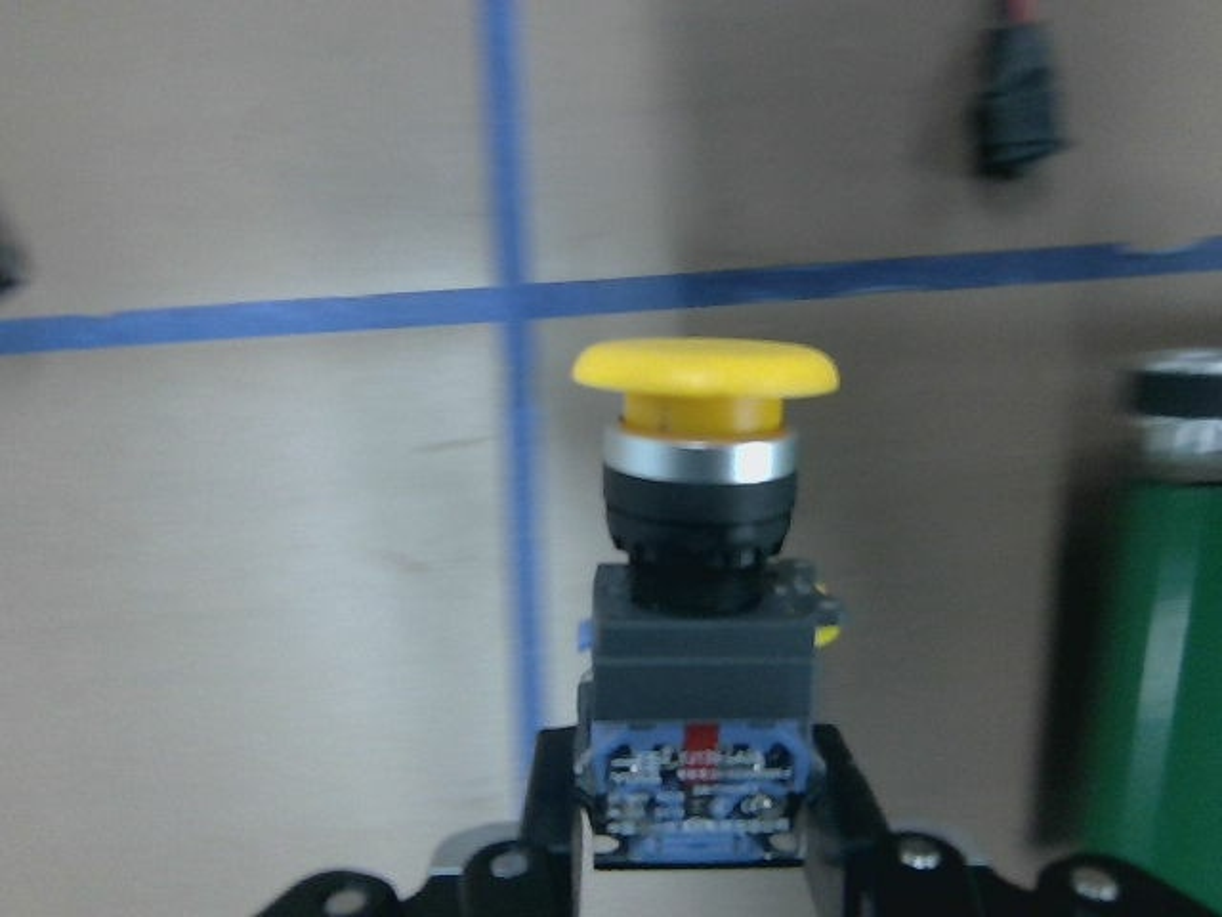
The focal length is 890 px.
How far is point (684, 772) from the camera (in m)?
0.136
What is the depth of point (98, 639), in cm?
28.1
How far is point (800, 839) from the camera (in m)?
0.137
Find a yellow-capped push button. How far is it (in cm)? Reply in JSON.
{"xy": [690, 386], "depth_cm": 13.5}
